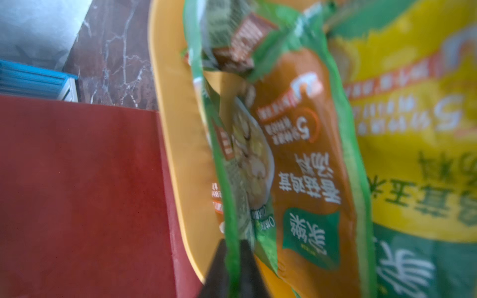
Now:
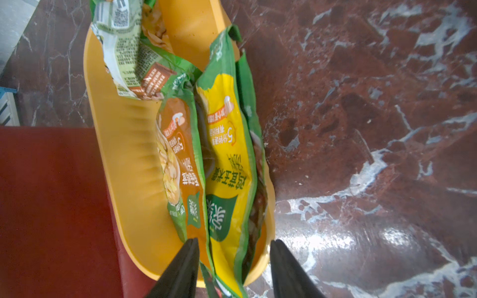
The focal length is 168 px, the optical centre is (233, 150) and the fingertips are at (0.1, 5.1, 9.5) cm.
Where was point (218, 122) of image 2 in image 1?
[391, 92]
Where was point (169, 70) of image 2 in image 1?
[268, 22]
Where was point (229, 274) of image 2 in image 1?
out of view
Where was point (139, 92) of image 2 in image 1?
[225, 55]
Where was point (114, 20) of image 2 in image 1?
out of view
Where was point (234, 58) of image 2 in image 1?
out of view
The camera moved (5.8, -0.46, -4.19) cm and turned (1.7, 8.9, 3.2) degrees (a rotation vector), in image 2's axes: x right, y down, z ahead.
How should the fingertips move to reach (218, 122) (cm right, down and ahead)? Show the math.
In image 1: (391, 92)
Lens distortion: small
Corrected for the turn = (391, 92) rotated by (-1.7, -8.9, -3.2) degrees = (344, 97)
Disparity in x = 344 − 218 = 126 px
Pixels from centre = 344 − 233 = 111 px
Depth = (focal length × move right − pixels from centre × move ahead) ÷ disparity = (168 × 5.8 − 111 × (-4.19)) ÷ 126 = (974.4 − (-465.09)) ÷ 126 = 1439.49 ÷ 126 = 11.4 cm
Right of the camera = (x − centre x) × depth ÷ focal length = (218 − 233) × 11.4 ÷ 168 = -1.0 cm
Down from the camera = (y − centre y) × depth ÷ focal length = (122 − 150) × 11.4 ÷ 168 = -1.9 cm
From the fingertips = (right, down, depth) − fingertips = (-1.0, -1.9, 11.4) − (0.1, 5.1, 9.5) = (-1.1, -7.0, 1.9) cm
Between the fingers? no
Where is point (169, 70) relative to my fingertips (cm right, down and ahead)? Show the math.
In image 1: (268, 22)
Lens distortion: small
Corrected for the turn = (268, 22) rotated by (-1.7, -8.9, -3.2) degrees = (234, 31)
Disparity in x = 234 − 169 = 65 px
Pixels from centre = 234 − 233 = 1 px
Depth = (focal length × move right − pixels from centre × move ahead) ÷ disparity = (168 × 5.8 − 1 × (-4.19)) ÷ 65 = (974.4 − (-4.19)) ÷ 65 = 978.59 ÷ 65 = 15.1 cm
Right of the camera ≈ -5.7 cm
Down from the camera ≈ -6.6 cm
From the fingertips = (right, down, depth) − fingertips = (-5.7, -6.6, 15.1) − (0.1, 5.1, 9.5) = (-5.8, -11.7, 5.6) cm
Between the fingers? no
